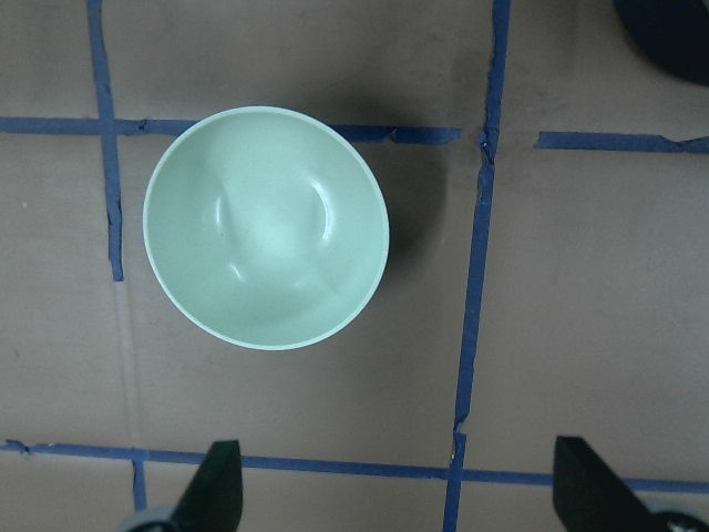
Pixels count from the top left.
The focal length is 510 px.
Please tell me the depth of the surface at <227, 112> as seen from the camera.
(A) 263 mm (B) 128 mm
A
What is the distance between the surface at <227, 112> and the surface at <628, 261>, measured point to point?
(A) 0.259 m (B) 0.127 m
A
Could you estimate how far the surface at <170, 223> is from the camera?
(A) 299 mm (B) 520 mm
A
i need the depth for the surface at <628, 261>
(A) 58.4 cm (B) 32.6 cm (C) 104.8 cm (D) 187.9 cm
B
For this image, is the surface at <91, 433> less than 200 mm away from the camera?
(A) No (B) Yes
A
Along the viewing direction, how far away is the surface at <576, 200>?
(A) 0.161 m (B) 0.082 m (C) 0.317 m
C
